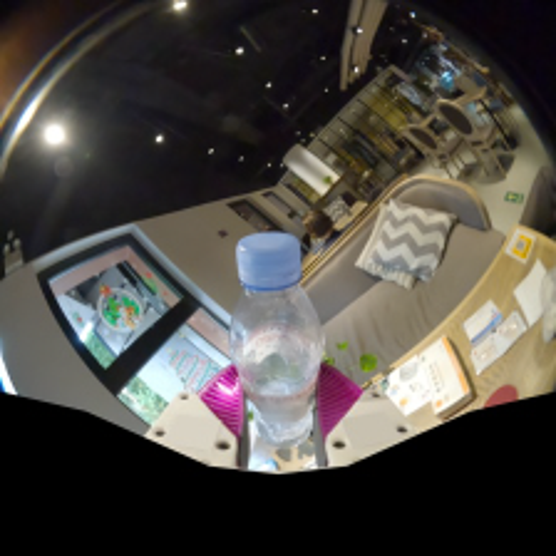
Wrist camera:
Comparing how far the zigzag cushion at pixel x=405, y=239 and the green printed sheet at pixel x=170, y=378 are from the camera, the nearer is the zigzag cushion.
Checking pixel x=95, y=256 against pixel x=284, y=125, the one with less depth is pixel x=95, y=256.
Judging by eye, pixel x=428, y=239 is 88 cm from the camera.
